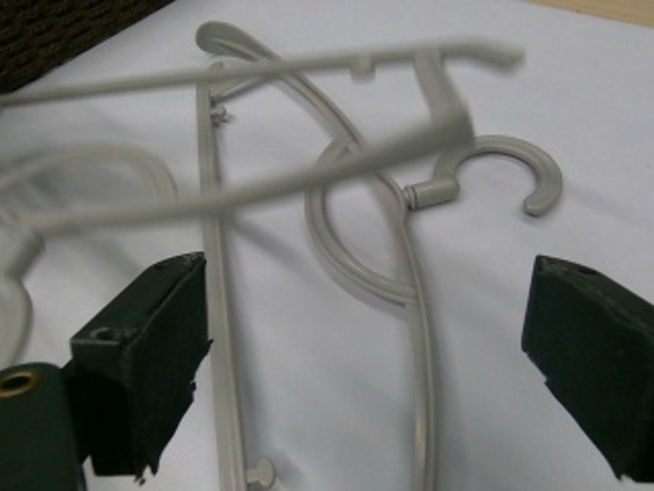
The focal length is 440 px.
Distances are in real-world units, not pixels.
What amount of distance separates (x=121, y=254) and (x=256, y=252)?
0.08 metres

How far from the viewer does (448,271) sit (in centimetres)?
21.4

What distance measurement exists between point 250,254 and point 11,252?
5.82 inches

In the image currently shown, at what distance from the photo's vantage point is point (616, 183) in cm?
23.4

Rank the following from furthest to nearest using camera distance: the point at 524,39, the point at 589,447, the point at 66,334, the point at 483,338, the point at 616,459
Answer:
the point at 524,39, the point at 66,334, the point at 483,338, the point at 589,447, the point at 616,459

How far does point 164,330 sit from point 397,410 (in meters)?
0.13

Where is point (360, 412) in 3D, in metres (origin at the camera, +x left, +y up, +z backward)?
(-0.014, -0.068, -0.180)

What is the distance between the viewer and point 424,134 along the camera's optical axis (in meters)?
0.26

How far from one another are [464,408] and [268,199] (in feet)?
0.48

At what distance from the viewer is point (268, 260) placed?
23.1 cm

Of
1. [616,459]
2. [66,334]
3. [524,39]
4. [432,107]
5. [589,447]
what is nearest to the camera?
[616,459]

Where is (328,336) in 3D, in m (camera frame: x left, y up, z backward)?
(0.000, -0.041, -0.202)

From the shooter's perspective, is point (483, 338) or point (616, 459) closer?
point (616, 459)

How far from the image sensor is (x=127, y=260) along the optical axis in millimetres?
243

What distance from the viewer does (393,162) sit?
9.88 inches

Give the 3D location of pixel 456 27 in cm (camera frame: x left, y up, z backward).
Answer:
(-10.0, 16.8, -34.2)

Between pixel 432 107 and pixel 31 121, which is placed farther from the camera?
pixel 31 121

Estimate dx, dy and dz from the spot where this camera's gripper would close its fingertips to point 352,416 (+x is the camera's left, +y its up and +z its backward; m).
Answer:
(-0.003, -0.061, -0.067)

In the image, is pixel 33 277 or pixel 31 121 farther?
pixel 31 121

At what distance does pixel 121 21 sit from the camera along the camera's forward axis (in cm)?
40.2

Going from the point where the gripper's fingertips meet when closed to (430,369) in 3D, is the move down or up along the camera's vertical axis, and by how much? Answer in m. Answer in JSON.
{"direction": "down", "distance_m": 0.043}

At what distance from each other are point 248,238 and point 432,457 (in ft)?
0.46

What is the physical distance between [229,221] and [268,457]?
4.99 inches

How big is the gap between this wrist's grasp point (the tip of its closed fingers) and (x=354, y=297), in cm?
10.1

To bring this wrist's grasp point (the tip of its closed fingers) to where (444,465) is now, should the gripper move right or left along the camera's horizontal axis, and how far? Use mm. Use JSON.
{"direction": "right", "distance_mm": 36}

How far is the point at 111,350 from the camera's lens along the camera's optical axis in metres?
0.07

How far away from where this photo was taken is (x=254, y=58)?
1.127 ft
